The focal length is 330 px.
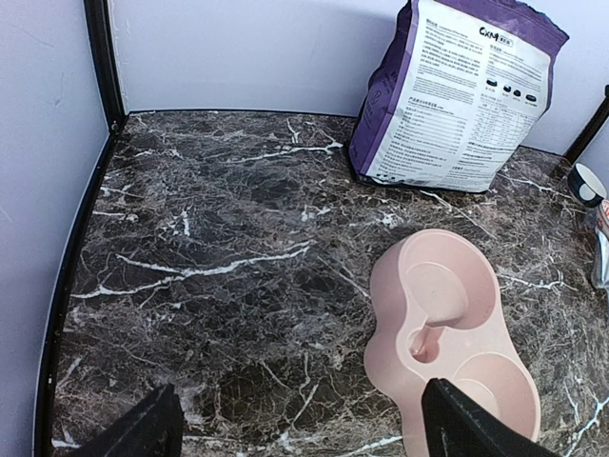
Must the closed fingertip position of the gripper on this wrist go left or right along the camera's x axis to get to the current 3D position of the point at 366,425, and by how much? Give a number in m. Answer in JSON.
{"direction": "right", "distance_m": 0.065}

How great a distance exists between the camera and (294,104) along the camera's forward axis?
57.7 cm

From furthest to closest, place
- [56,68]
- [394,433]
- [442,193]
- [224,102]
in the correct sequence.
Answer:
[224,102]
[442,193]
[56,68]
[394,433]

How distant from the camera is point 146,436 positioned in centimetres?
6.7

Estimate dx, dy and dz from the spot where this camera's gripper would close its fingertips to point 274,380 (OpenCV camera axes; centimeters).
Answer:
(-2.3, 8.8, 19.6)

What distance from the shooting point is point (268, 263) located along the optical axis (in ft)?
1.201

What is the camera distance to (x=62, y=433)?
0.211m

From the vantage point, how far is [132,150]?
0.443 meters

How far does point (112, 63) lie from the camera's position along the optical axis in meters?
0.439

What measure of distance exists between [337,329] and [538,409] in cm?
24.3

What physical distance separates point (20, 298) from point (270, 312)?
27.3 cm

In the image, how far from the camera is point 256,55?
0.491 m

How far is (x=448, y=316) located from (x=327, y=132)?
0.350 meters

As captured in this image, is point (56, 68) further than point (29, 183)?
Yes

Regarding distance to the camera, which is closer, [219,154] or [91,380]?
[91,380]

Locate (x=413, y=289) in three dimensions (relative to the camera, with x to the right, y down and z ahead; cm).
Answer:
(13.6, 6.9, 36.1)

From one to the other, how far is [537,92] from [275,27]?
41.0 cm

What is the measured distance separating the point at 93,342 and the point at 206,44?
0.460m

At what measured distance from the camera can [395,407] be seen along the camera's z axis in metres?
0.284

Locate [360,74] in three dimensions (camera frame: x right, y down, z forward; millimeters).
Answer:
(115, -281, 539)

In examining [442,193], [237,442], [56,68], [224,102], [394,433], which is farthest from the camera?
[224,102]

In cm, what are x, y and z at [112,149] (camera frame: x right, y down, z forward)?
(-28.6, -12.5, 44.5)

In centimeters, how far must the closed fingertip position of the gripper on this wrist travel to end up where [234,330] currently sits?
23.3

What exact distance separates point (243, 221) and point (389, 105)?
0.739ft

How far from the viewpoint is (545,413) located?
28.3 centimetres

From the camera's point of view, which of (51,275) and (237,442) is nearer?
(237,442)

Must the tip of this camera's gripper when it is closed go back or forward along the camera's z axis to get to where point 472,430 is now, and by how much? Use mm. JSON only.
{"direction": "back", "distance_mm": 32}
